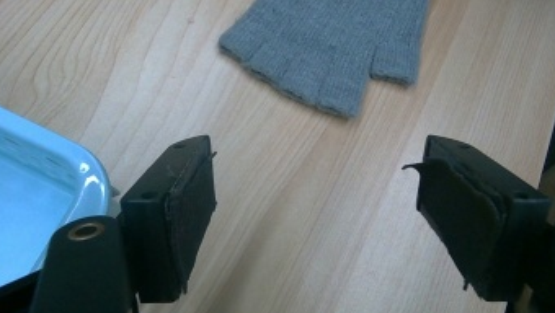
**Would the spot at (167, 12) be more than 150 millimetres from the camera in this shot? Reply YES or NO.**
YES

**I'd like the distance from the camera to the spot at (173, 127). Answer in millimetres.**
198 millimetres

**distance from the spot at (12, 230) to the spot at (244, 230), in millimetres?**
109 millimetres

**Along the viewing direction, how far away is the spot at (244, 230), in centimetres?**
18.2 centimetres

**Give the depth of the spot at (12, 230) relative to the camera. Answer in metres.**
0.172 metres

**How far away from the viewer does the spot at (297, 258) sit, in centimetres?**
17.9 centimetres

